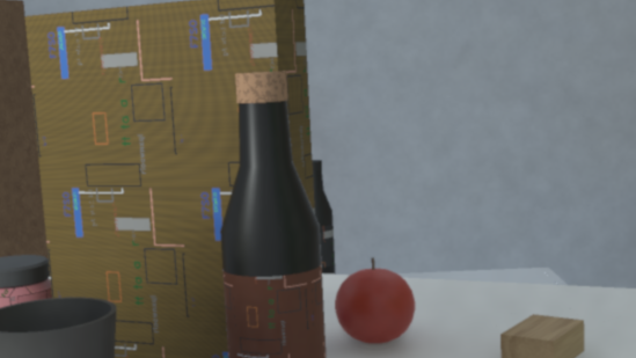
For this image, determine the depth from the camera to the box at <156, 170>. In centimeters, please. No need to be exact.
64
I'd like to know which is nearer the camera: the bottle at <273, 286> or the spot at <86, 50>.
bottle at <273, 286>
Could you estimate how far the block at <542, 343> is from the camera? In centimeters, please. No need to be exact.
70
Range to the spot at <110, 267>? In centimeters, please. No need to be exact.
66
